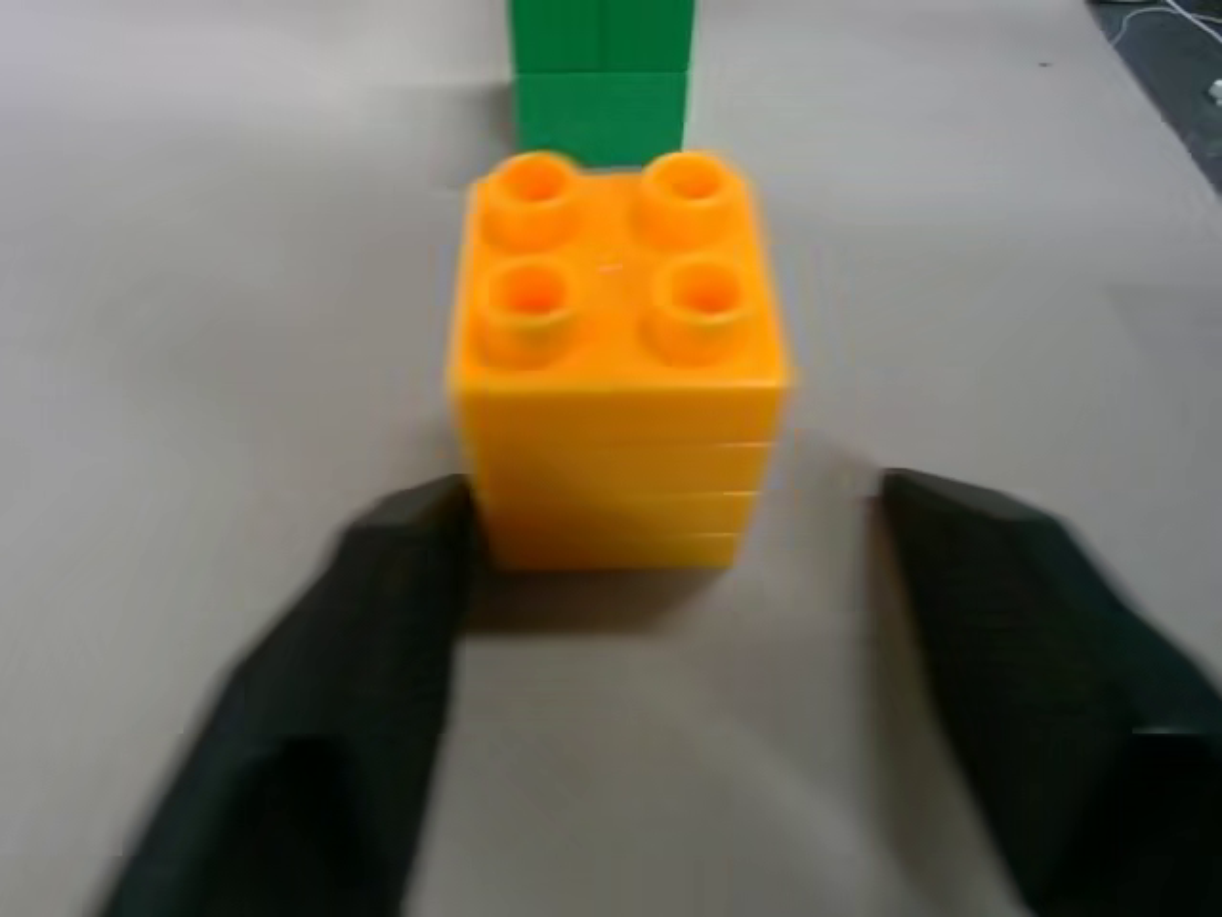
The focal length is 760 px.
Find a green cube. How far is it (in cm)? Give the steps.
Pixel: (604, 119)
Endpoints: (516, 120), (682, 118)
Size in pixels = sqrt((682 - 516)^2 + (120 - 118)^2) = 166 px
Actual size: about 3.1 cm
Depth = focal length * actual size / size in pixels = 760 * 3.1 / 166 = 14.2 cm
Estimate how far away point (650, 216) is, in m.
0.083
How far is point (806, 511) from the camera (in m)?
0.103
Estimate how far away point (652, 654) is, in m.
0.092
